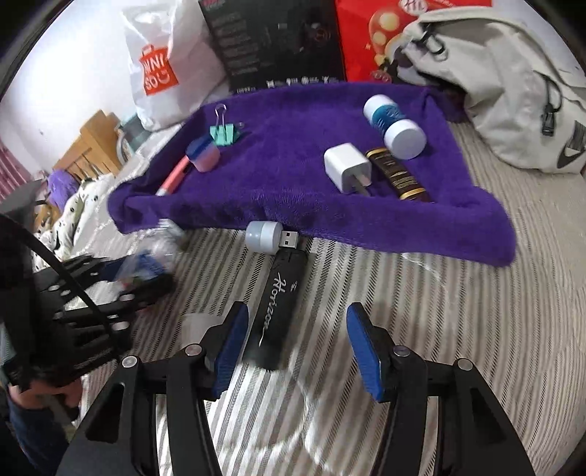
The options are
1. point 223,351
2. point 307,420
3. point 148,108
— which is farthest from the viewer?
point 148,108

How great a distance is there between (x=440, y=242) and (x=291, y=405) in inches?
5.32

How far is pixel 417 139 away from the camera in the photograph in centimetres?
15.7

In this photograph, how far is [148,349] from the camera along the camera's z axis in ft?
0.465

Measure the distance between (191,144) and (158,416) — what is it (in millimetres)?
262

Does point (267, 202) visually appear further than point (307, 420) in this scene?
Yes

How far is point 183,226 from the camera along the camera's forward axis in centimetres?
19.3

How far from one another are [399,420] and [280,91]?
1.087ft

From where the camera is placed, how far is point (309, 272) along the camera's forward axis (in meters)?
0.149

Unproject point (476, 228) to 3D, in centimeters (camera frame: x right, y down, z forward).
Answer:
(10.8, -1.3, 10.5)

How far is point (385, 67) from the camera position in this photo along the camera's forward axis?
218 mm

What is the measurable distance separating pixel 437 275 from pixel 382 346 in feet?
0.263

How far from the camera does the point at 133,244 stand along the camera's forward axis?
0.211 metres

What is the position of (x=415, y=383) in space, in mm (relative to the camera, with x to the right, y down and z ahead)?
(38, 43, 56)

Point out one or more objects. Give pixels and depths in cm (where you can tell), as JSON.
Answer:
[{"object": "white wall", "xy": [73, 73]}, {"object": "shiny wire-handled clip", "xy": [223, 130]}, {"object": "matt black case", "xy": [279, 304], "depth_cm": 13.2}, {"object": "thick purple towel", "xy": [293, 154], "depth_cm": 21.1}, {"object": "glossy brown tube", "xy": [399, 175], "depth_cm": 15.6}, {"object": "smooth white plastic charger", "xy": [348, 167], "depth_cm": 14.9}]

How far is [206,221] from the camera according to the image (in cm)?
17.8

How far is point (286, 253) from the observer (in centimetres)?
14.8

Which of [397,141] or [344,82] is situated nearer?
[397,141]
